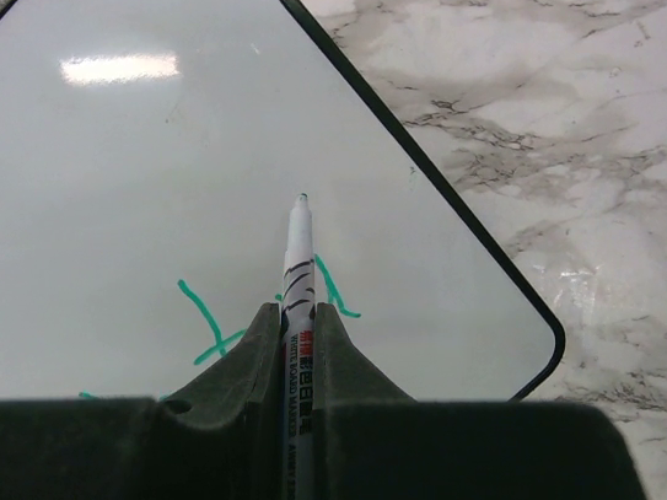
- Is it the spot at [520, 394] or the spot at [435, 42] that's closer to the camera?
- the spot at [520, 394]
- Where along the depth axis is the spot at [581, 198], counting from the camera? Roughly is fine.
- 30 cm
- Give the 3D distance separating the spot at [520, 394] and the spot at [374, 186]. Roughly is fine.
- 14 cm
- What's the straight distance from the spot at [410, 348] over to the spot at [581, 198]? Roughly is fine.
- 15 cm
